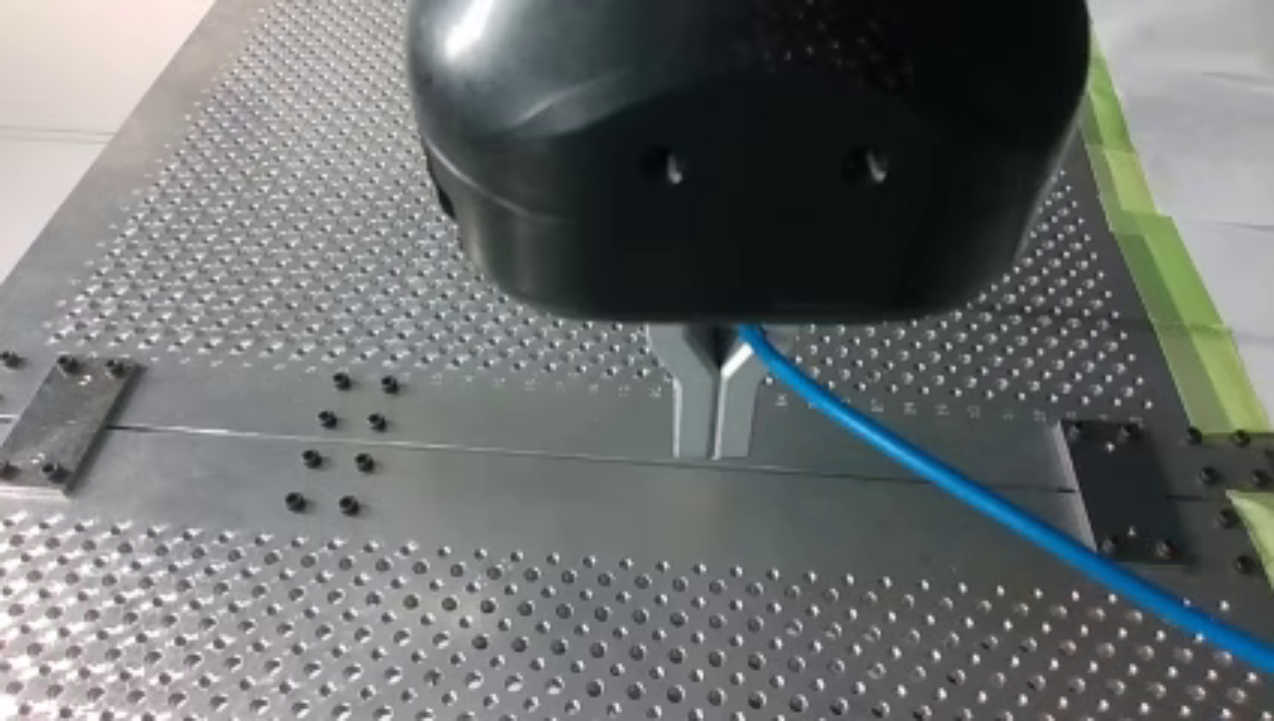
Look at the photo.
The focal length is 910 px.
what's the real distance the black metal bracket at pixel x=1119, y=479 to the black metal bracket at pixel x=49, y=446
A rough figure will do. 62 cm.
